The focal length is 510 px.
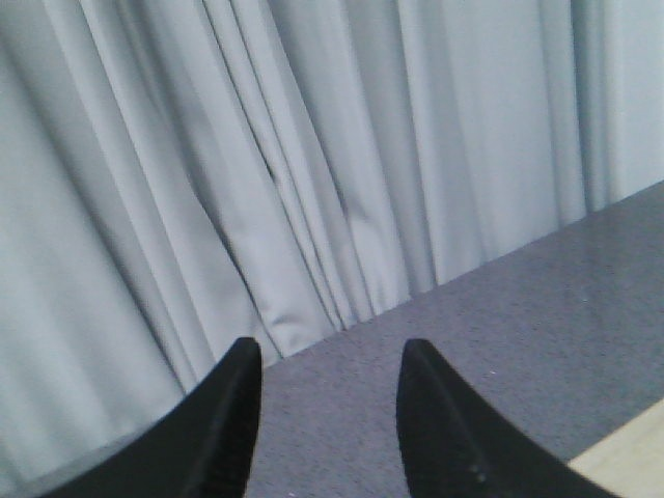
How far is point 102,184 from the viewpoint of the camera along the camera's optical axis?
541 mm

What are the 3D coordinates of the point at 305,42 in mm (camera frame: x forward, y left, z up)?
(605, 32, 219)

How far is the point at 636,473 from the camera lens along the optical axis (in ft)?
1.303

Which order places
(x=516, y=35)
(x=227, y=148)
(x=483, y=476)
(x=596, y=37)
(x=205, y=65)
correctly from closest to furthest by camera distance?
(x=483, y=476)
(x=205, y=65)
(x=227, y=148)
(x=516, y=35)
(x=596, y=37)

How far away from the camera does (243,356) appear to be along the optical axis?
0.328 feet

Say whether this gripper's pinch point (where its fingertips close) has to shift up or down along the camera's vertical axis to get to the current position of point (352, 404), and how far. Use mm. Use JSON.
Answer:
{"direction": "down", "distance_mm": 159}

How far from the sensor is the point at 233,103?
0.549 metres

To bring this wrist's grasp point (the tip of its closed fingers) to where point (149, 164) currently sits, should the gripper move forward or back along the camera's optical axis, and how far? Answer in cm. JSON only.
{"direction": "forward", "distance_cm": 40.8}

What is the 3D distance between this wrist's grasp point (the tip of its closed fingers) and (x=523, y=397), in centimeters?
46.6

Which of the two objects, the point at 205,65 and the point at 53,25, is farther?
the point at 205,65

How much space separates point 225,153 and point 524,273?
452 millimetres

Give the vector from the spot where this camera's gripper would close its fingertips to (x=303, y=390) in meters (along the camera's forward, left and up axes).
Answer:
(0.485, 0.034, -0.158)

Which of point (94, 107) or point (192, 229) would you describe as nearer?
point (94, 107)

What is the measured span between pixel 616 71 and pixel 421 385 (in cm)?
87.1

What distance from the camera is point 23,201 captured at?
0.493m

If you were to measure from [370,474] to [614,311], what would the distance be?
0.356 m

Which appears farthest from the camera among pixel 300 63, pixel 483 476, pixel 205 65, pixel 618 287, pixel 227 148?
pixel 618 287

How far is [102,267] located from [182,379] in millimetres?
178

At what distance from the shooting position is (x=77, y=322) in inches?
21.55

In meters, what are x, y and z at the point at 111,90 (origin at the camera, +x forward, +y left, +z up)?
(0.495, 0.212, 0.132)

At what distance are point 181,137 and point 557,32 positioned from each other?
54.5 cm

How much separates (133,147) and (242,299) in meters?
0.224

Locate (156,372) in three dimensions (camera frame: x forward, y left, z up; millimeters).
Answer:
(607, 208, -171)

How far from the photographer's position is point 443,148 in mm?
698

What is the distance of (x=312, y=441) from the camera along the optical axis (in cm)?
52.4

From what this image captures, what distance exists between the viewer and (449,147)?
0.708m

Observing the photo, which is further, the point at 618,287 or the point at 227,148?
the point at 618,287
